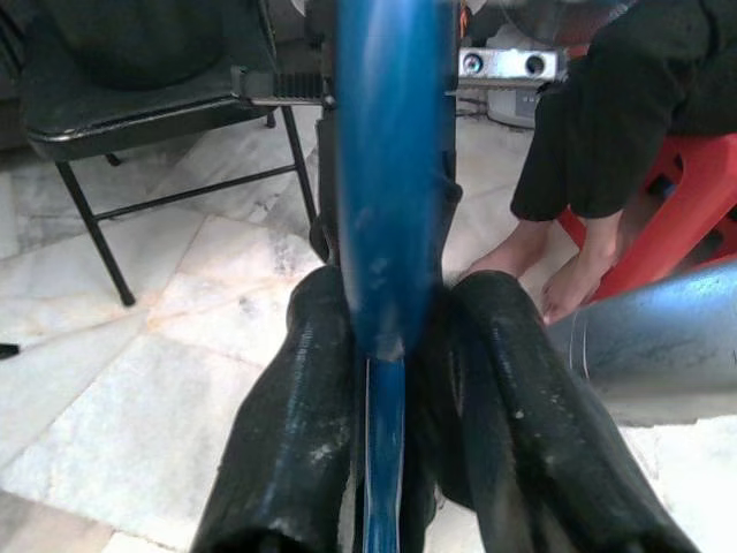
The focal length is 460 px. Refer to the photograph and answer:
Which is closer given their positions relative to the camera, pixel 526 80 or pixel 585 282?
pixel 526 80

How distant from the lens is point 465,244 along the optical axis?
3.399ft

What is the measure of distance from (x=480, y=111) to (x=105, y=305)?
40.21 inches

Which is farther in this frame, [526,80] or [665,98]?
[665,98]

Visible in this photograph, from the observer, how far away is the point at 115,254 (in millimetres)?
987

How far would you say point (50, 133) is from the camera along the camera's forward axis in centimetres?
62.2

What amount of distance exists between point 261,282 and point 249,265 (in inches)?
2.07

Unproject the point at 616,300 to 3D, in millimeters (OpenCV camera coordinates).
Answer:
(163, 13, 301)

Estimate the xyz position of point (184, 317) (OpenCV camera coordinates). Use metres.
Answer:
(-0.364, 0.075, 0.916)

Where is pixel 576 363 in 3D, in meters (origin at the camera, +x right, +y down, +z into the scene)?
(0.138, 0.055, 0.305)

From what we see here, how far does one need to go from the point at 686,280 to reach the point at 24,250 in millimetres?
1160

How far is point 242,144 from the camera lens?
45.92 inches

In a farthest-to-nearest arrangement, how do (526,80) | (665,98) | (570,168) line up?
(570,168), (665,98), (526,80)

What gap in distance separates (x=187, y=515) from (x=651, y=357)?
731 millimetres

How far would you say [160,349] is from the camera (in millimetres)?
879

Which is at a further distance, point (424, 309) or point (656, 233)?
point (656, 233)

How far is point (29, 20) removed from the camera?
80.7 centimetres

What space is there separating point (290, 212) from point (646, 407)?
0.888m

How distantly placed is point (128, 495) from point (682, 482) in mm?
942

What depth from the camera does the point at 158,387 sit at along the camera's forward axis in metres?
0.842

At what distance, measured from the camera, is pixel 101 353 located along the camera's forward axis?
0.868 meters

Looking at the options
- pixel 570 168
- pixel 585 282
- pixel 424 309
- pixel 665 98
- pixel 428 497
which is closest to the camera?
pixel 424 309

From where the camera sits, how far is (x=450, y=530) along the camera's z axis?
0.733 m
